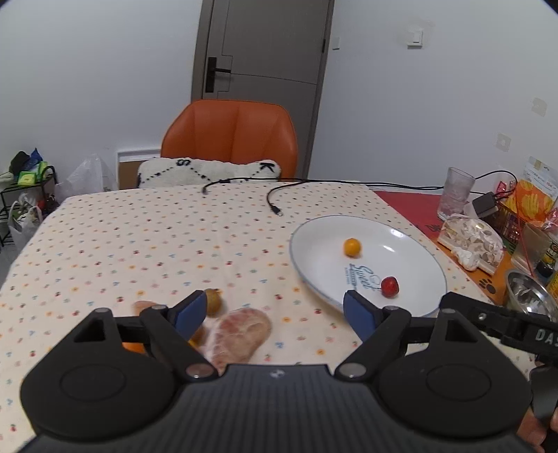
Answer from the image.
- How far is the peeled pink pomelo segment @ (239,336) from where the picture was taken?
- about 20.9 cm
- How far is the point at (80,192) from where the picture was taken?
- about 117.0 cm
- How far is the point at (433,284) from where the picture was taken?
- about 28.0 cm
